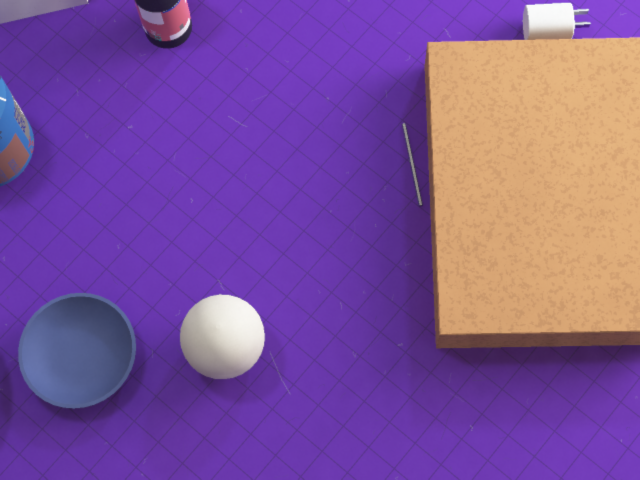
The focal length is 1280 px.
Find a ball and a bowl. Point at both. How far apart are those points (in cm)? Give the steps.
Ball: pixel (222, 336), depth ~ 98.2 cm
Bowl: pixel (77, 350), depth ~ 104.5 cm
Offset across the image ~ 12.4 cm
Depth offset = 104.5 - 98.2 = 6.3 cm
Total distance = sqrt(offset across the image**2 + depth offset**2) = sqrt(12.4**2 + 6.3**2) = 13.9 cm
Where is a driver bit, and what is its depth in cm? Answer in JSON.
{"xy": [412, 165], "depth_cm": 108.9}
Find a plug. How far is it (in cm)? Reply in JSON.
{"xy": [551, 21], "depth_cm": 109.8}
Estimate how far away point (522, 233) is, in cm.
102.3
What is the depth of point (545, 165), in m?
1.041
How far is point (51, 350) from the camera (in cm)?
104.6
